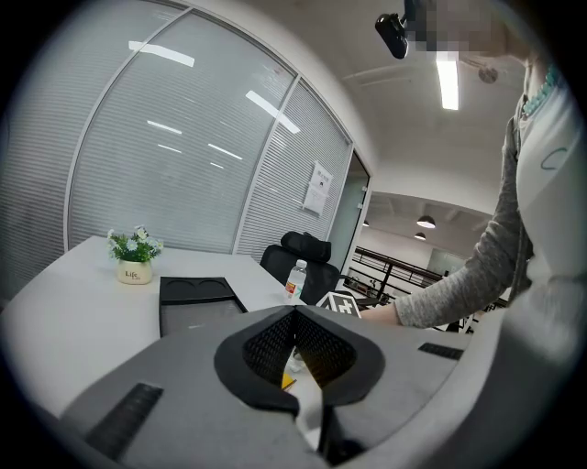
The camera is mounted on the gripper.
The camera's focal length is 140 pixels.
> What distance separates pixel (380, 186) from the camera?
It's about 2.29 m away.
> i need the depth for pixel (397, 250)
Roughly 4.49 m.
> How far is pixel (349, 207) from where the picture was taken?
About 2.47 m from the camera.
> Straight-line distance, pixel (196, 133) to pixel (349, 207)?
About 2.47 m, straight-line.
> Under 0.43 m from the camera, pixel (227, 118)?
No
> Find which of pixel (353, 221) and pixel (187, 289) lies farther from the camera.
Pixel (353, 221).
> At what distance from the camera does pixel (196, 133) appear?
Its depth is about 0.60 m.
